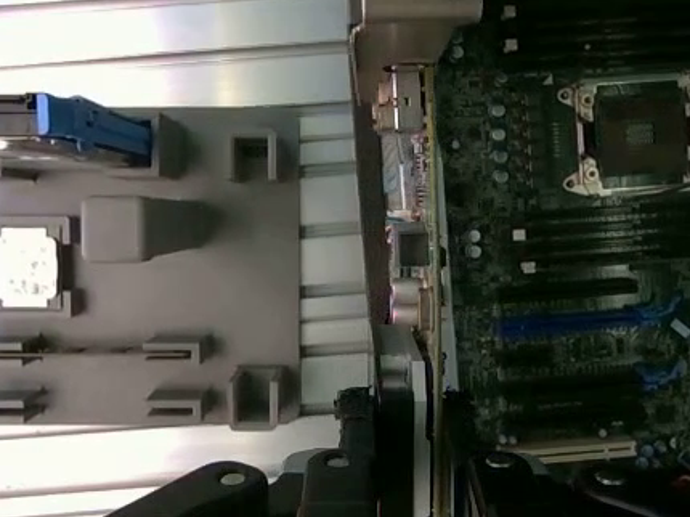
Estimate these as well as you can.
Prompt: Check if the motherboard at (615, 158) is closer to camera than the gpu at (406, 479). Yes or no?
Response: no

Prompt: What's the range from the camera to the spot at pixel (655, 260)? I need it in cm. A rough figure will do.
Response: 39 centimeters

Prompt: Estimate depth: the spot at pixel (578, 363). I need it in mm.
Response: 403 millimeters

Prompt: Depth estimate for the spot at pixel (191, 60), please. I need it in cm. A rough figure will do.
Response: 41 centimeters

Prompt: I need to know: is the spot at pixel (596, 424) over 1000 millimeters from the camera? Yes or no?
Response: no

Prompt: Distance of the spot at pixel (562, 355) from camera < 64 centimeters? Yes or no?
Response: yes

